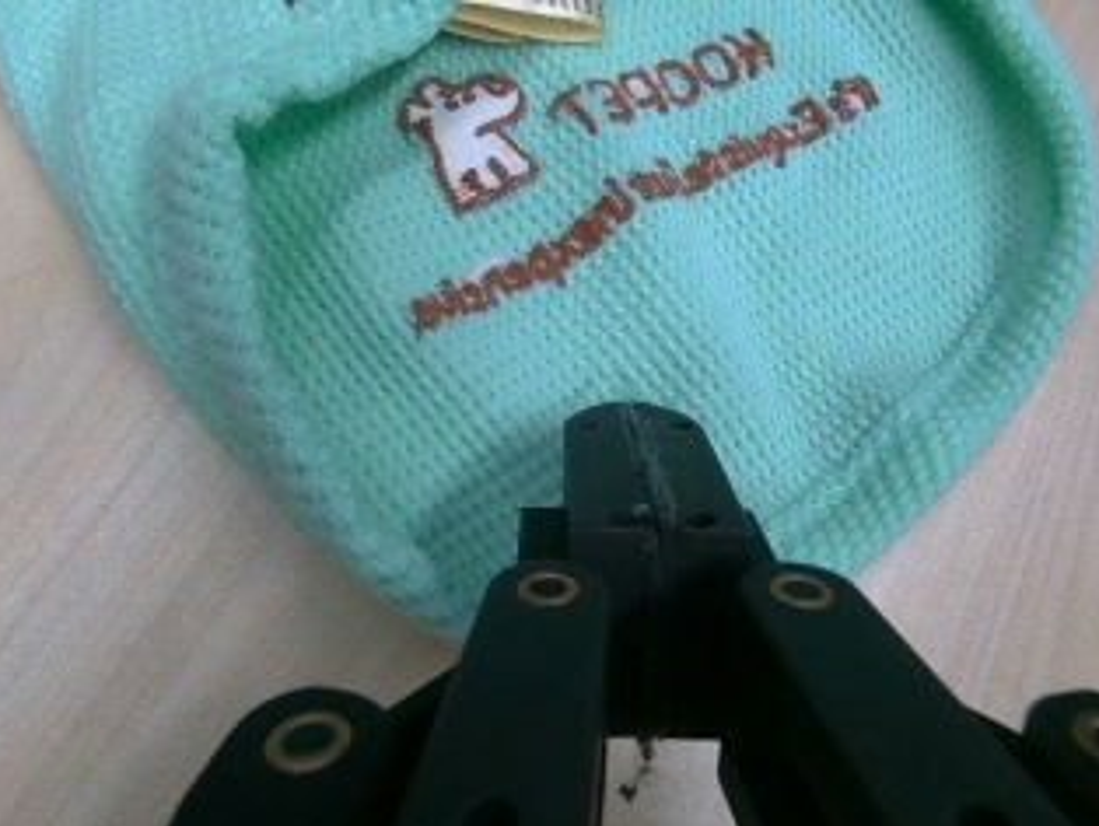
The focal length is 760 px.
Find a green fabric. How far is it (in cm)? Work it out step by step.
Position in the image: (831, 302)
Edges: (131, 315), (1069, 315)
Size in the image = 1069 - 131 = 938 px
Physical size ≈ 15.1 cm
Depth = focal length * physical size / size in the image = 760 * 15.1 / 938 = 12.2 cm
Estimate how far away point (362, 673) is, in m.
0.10
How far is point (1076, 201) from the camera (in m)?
0.14
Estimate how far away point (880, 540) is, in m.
0.12
